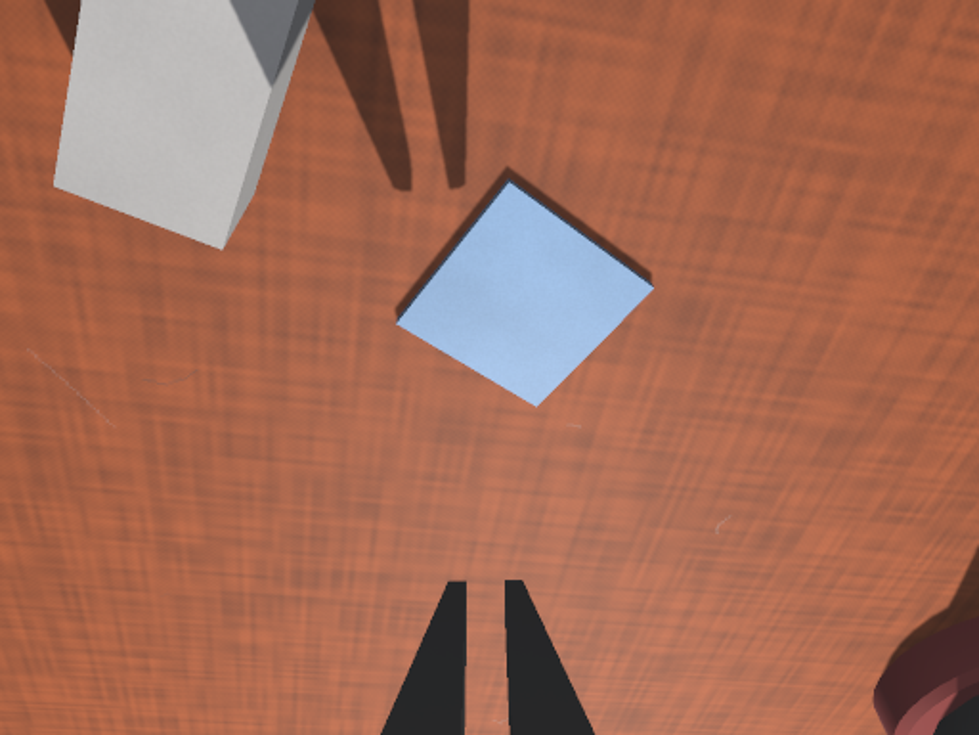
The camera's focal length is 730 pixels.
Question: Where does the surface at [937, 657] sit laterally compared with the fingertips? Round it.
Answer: Right 17 cm

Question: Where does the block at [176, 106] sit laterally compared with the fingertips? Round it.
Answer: Left 5 cm

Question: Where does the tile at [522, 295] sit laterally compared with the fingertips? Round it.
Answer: Right 1 cm

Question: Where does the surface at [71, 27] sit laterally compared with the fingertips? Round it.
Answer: Left 8 cm

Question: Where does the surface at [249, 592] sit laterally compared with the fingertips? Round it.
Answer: Left 8 cm

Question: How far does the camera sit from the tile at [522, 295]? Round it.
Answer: 18 cm

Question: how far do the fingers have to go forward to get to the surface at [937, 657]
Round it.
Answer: 8 cm

